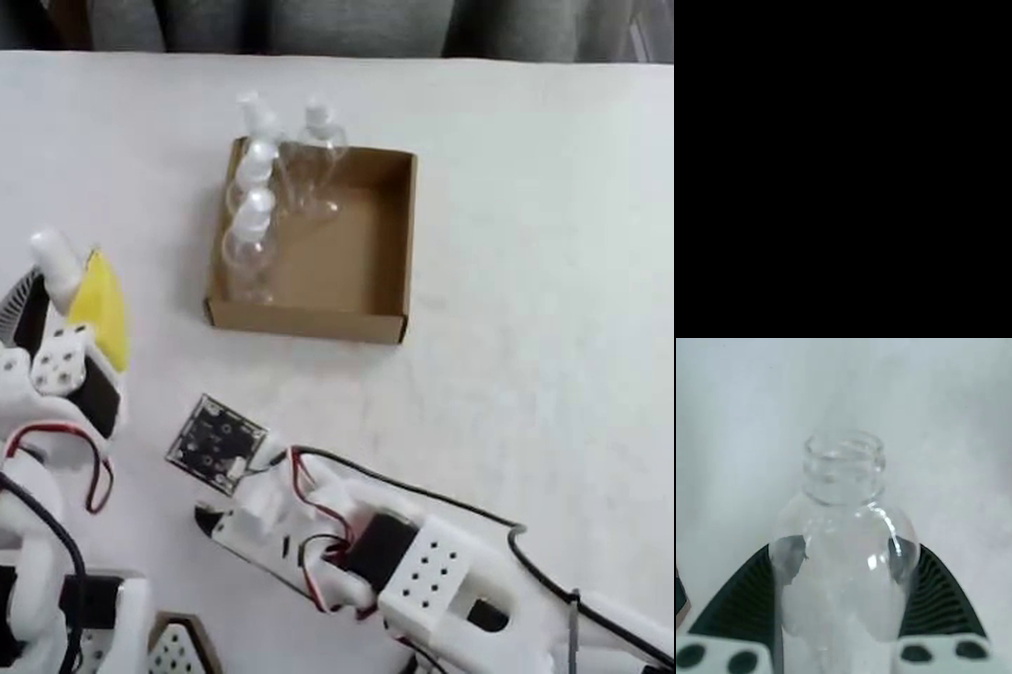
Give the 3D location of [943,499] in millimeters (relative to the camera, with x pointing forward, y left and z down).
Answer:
(181, -56, -4)

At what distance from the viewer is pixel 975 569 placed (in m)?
0.171

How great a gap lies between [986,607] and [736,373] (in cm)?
19.5

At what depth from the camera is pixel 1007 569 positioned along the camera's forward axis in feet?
0.563

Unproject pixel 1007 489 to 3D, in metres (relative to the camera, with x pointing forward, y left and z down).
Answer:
(0.184, -0.093, -0.009)

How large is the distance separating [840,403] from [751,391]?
0.175 ft

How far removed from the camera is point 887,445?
18.9 centimetres

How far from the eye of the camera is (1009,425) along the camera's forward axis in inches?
7.67

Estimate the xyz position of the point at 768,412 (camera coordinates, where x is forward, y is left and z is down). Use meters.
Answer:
(0.193, 0.045, -0.055)

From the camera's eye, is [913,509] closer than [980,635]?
No

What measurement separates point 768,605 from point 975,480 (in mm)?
138

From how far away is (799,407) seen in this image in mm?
195

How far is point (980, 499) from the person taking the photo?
18.2 centimetres

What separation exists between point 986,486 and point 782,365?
14.2 centimetres

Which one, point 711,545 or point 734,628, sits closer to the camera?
point 734,628

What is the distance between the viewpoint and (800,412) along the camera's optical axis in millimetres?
194

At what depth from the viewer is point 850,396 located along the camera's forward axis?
0.198 meters

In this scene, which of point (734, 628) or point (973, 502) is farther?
point (973, 502)

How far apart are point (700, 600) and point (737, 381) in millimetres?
127

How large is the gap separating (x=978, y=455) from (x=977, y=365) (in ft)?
0.206

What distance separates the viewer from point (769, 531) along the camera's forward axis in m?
0.174
